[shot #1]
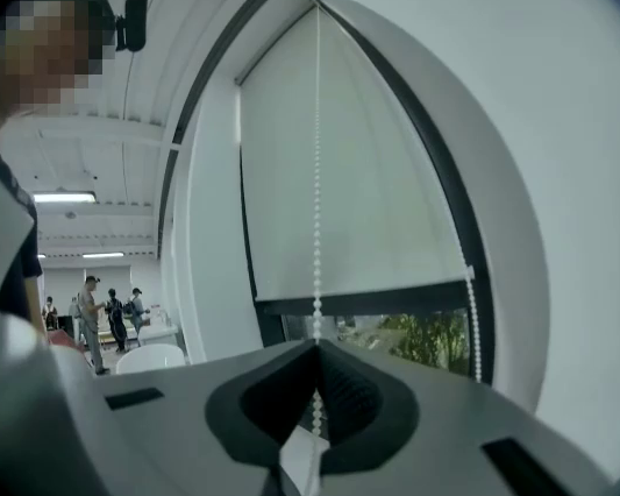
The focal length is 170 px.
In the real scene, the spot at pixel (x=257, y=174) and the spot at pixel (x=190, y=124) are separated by 52.1 inches, point to point.
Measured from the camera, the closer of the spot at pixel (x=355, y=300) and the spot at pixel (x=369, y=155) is the spot at pixel (x=369, y=155).
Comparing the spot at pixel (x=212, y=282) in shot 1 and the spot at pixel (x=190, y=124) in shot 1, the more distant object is the spot at pixel (x=190, y=124) in shot 1.
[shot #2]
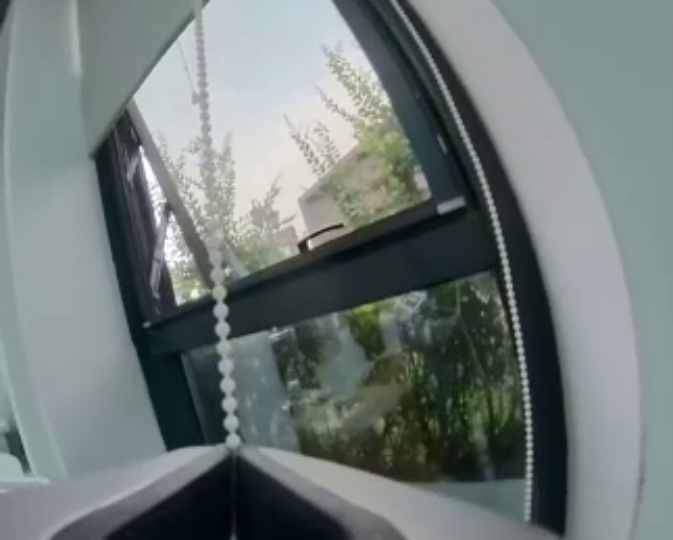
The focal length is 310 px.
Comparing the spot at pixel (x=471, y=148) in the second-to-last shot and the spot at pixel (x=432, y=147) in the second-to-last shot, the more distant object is the spot at pixel (x=432, y=147) in the second-to-last shot.
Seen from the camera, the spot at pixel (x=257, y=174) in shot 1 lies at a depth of 27.9 inches.
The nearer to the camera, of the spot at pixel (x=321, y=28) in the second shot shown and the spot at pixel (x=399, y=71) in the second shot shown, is the spot at pixel (x=399, y=71) in the second shot shown.
